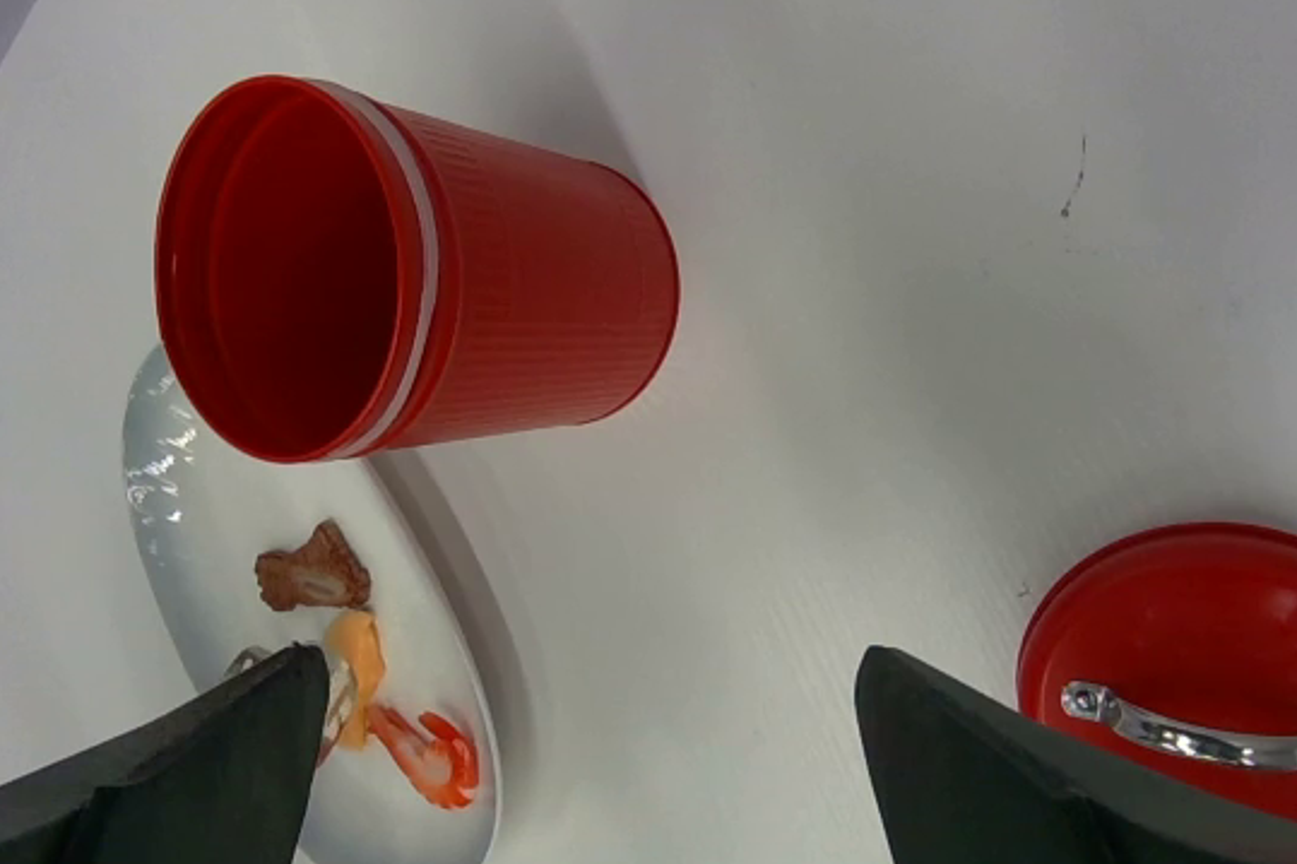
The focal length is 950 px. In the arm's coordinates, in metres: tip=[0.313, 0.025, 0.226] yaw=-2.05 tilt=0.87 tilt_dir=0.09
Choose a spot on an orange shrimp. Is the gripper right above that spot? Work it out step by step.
Orange shrimp: pixel (436, 761)
Going straight down, the gripper lands at: (929, 511)
Gap right in the image ≈ -0.219 m
Gap up in the image ≈ -0.133 m
Image right, in the arm's axes = (cos(yaw), sin(yaw)) = (cos(-2.05), sin(-2.05)) = (-0.461, -0.887)
Image up, in the arm's axes = (-sin(yaw), cos(yaw)) = (0.887, -0.461)
Move = gap right * image right + gap up * image up = -0.219 * (-0.461, -0.887) + (-0.133) * (0.887, -0.461) = (-0.017, 0.256) m
New position = tip + move = (0.313, 0.025) + (-0.017, 0.256) = (0.296, 0.281) m
Distance to move = sqrt((-0.017)^2 + 0.256^2) = 0.257 m
Lined up (within 0.02 m)? 0.257 >= 0.02, so no
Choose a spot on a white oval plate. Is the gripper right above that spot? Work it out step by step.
White oval plate: pixel (212, 509)
Going straight down, the gripper lands at: (929, 511)
Gap right in the image ≈ -0.379 m
Gap up in the image ≈ -0.021 m
Image right, in the arm's axes = (cos(yaw), sin(yaw)) = (cos(-2.05), sin(-2.05)) = (-0.461, -0.887)
Image up, in the arm's axes = (-sin(yaw), cos(yaw)) = (0.887, -0.461)
Move = gap right * image right + gap up * image up = -0.379 * (-0.461, -0.887) + (-0.021) * (0.887, -0.461) = (0.156, 0.346) m
New position = tip + move = (0.313, 0.025) + (0.156, 0.346) = (0.469, 0.371) m
Distance to move = sqrt(0.156^2 + 0.346^2) = 0.380 m
Lined up (within 0.02 m)? 0.380 >= 0.02, so no
